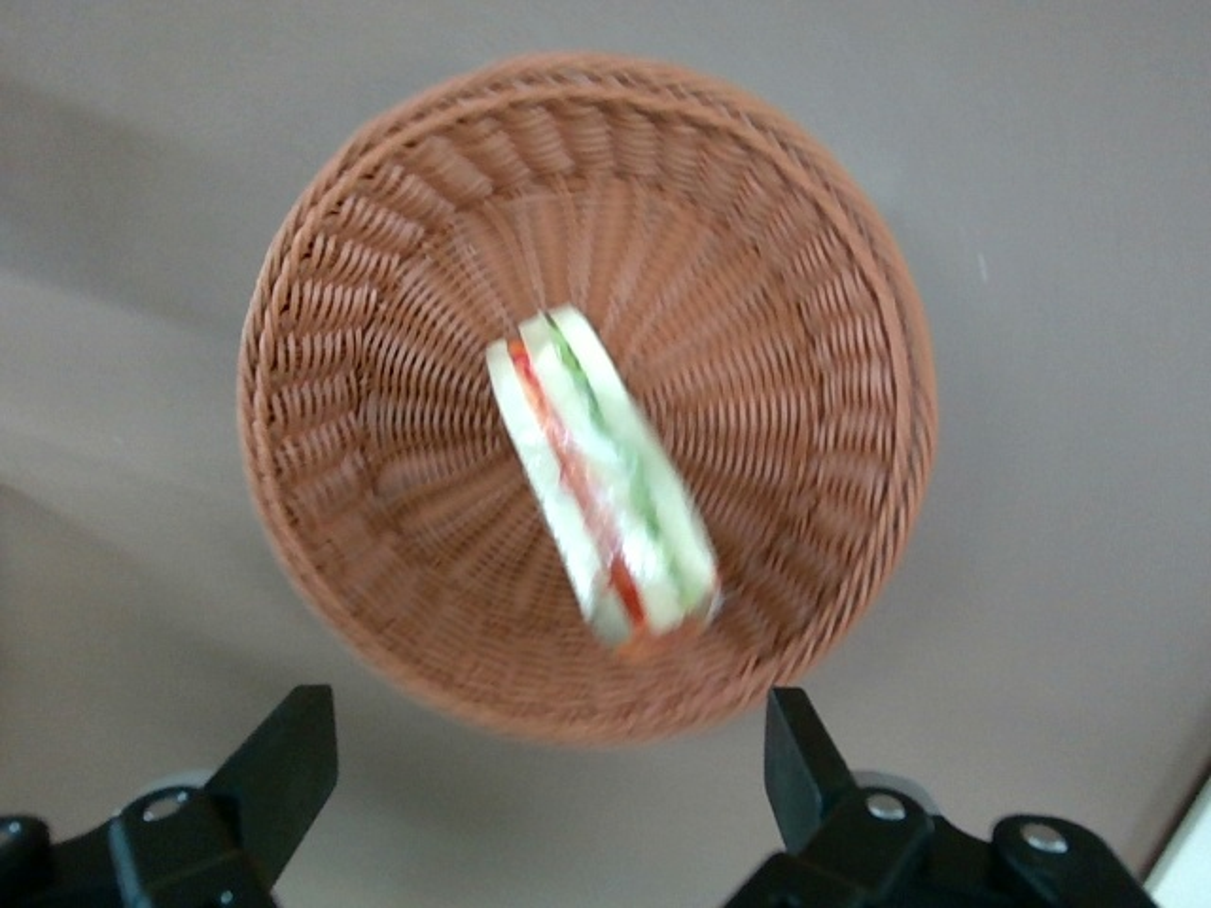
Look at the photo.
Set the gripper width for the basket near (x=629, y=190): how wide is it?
It's about 0.290 m across.
